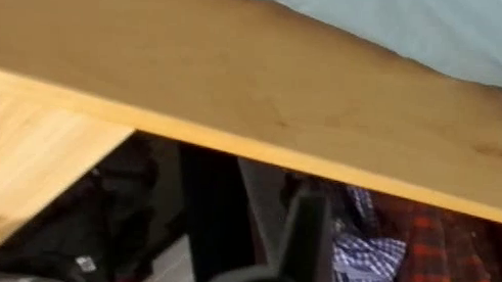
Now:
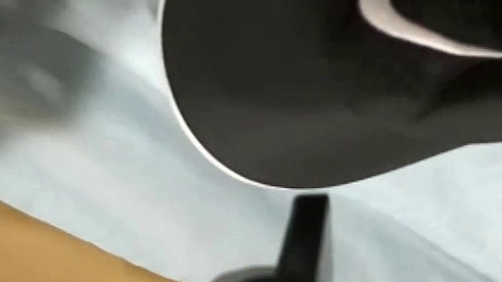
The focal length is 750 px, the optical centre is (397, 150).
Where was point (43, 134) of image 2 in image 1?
out of view
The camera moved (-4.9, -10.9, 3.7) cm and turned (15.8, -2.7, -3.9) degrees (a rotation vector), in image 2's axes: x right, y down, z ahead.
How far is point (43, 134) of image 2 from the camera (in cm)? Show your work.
Same point in image 1: out of view, so can't triangulate
Depth by eye: about 37.5 cm
